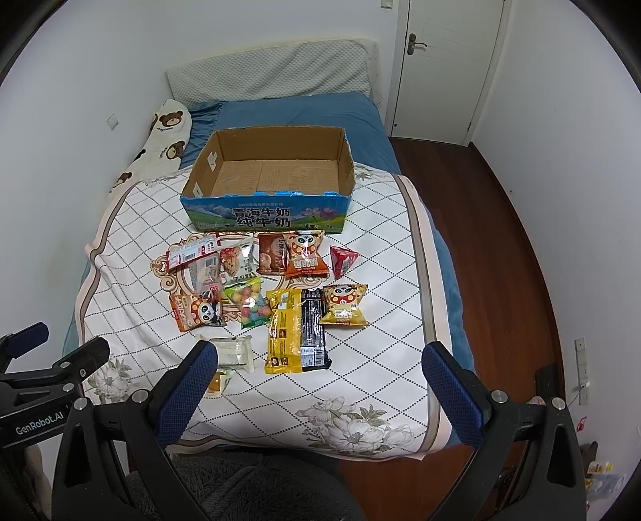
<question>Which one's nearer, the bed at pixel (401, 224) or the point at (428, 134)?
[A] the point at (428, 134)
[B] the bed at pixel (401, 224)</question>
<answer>[B]</answer>
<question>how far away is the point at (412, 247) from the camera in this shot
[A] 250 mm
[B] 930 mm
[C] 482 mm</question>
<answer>[C]</answer>
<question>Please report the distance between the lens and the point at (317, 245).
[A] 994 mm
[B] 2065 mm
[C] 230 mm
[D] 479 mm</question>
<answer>[D]</answer>
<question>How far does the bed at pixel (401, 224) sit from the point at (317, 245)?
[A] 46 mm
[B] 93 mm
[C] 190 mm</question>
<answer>[C]</answer>
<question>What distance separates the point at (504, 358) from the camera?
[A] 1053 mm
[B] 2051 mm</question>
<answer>[A]</answer>
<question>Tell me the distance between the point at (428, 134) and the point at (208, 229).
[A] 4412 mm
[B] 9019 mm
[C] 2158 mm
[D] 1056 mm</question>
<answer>[C]</answer>
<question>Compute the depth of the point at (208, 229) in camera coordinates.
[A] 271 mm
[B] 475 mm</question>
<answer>[B]</answer>
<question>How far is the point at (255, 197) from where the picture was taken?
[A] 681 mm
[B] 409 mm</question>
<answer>[B]</answer>
